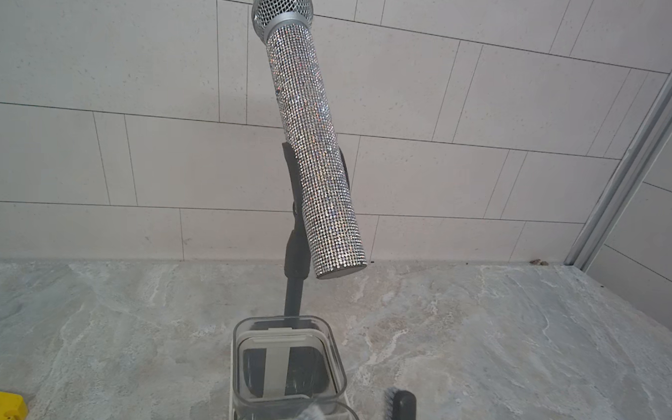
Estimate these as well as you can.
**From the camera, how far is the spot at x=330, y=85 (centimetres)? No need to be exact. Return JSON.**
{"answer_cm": 48}

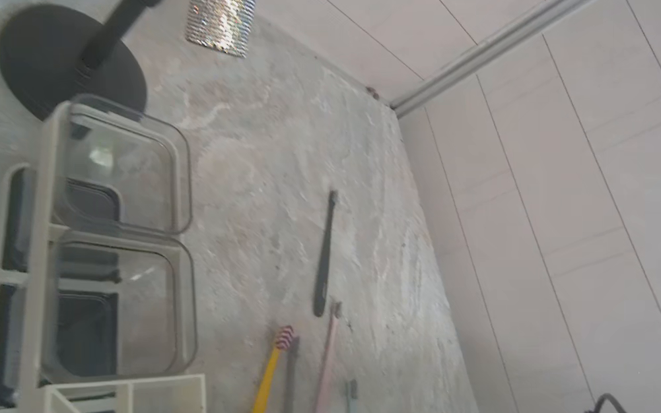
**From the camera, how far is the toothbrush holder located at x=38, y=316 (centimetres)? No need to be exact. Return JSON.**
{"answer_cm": 22}

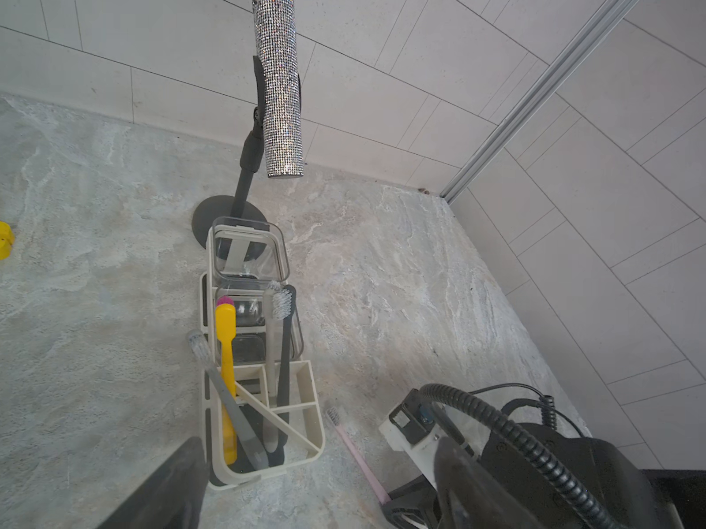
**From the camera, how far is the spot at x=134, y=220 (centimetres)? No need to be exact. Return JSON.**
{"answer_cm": 36}

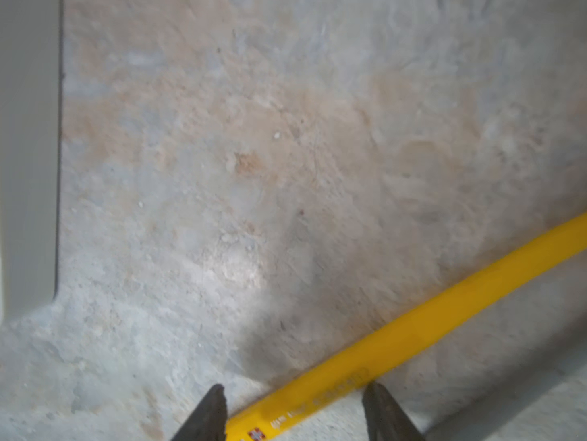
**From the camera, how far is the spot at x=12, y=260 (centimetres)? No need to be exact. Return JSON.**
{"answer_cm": 9}

